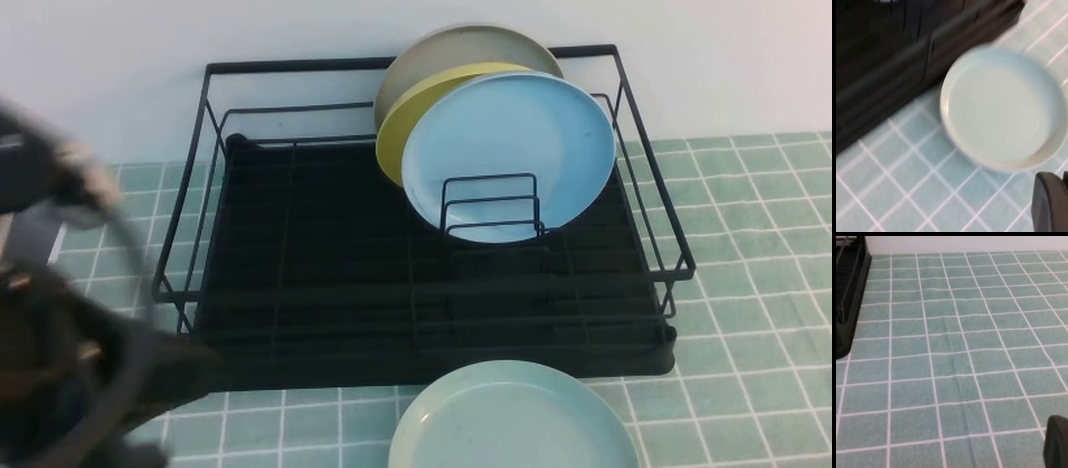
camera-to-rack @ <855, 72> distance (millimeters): 422
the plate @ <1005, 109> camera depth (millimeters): 438
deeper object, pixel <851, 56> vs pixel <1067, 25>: pixel <1067, 25>
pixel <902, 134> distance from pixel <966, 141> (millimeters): 88
